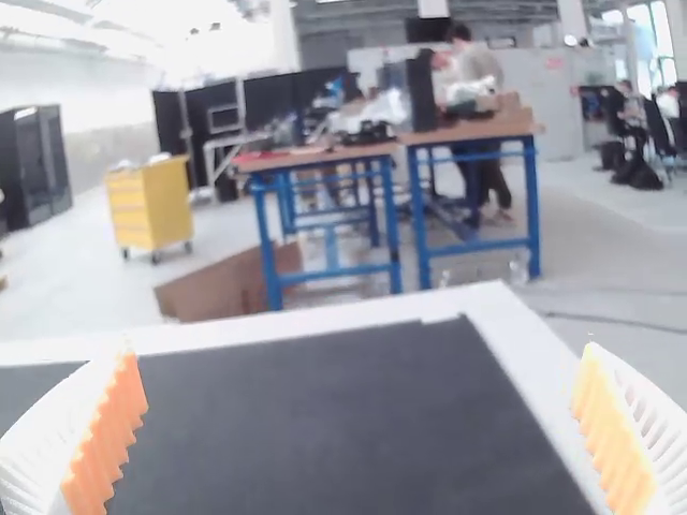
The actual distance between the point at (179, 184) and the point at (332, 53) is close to 3.87 m.
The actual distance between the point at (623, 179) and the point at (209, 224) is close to 4.71 m.
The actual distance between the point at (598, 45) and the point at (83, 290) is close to 6.87 m.
